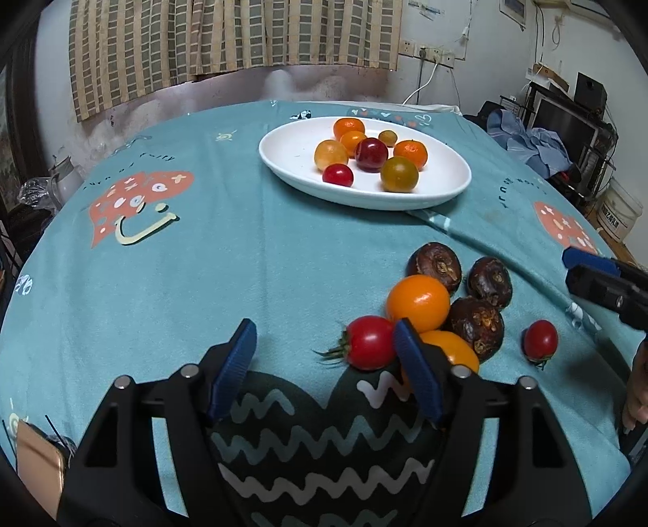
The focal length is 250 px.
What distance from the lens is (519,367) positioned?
119 mm

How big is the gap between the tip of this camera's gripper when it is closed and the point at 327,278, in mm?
48

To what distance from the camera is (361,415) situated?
0.359ft

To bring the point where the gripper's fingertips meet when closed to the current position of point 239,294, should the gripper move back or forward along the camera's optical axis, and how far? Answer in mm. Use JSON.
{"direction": "forward", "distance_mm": 29}

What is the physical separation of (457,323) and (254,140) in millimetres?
345

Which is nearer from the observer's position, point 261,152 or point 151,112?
point 261,152

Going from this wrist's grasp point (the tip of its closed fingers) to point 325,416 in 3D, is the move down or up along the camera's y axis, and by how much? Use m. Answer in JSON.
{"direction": "down", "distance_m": 0.046}

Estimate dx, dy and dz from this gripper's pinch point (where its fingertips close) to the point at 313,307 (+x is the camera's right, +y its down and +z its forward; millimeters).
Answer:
(-6, -3, 26)

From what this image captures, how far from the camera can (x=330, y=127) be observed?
35.4 centimetres

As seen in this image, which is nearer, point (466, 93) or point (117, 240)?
point (117, 240)

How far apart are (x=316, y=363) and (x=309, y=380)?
11 millimetres

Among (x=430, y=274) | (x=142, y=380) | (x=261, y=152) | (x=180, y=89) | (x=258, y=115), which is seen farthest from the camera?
(x=180, y=89)

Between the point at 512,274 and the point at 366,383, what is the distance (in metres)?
0.161

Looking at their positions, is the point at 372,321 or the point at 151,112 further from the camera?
the point at 151,112

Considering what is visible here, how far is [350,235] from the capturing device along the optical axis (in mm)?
204

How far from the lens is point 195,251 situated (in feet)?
0.593

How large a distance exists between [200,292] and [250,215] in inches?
3.41

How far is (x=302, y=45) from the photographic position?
694 mm

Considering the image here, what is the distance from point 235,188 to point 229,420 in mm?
214

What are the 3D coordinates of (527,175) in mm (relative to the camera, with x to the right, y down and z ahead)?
(365, -148, 316)

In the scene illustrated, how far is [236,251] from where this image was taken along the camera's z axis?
7.29 inches

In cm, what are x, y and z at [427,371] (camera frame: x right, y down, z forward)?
(3.7, 4.0, 7.7)

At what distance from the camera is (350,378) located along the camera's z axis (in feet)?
0.409

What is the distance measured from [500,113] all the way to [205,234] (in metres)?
1.307

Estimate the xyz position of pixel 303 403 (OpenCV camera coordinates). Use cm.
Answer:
(-1.1, 7.6, 11.4)

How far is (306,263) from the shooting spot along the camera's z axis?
18.2cm

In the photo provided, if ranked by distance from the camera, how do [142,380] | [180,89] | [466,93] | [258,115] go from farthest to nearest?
[466,93]
[180,89]
[258,115]
[142,380]
